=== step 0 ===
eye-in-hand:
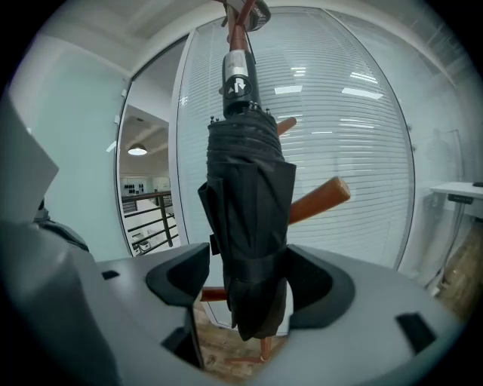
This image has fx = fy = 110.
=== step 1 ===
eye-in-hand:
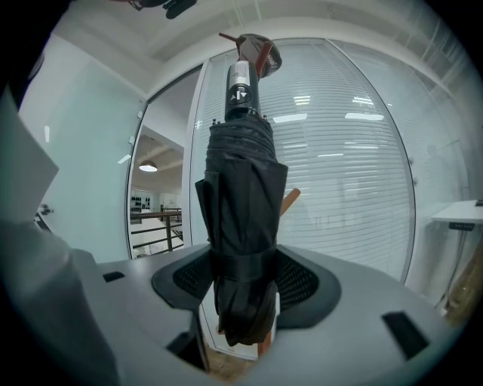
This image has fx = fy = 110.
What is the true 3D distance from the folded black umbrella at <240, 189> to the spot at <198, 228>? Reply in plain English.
Around 485 millimeters.

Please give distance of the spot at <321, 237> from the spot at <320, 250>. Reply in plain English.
They're about 48 millimeters apart.

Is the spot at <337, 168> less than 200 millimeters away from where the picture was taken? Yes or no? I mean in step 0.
no

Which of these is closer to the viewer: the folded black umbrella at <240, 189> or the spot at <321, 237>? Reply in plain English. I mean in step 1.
The folded black umbrella at <240, 189> is nearer.

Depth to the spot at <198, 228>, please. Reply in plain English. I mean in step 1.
478 millimeters from the camera.

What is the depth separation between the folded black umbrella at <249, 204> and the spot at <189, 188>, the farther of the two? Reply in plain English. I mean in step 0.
The spot at <189, 188> is 374 millimeters farther back.

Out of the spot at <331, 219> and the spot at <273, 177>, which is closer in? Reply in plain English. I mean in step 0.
The spot at <273, 177> is nearer.

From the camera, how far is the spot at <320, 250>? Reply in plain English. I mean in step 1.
Its depth is about 332 millimeters.

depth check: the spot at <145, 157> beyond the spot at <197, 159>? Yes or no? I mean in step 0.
yes

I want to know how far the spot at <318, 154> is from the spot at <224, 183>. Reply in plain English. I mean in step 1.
Approximately 437 millimeters.

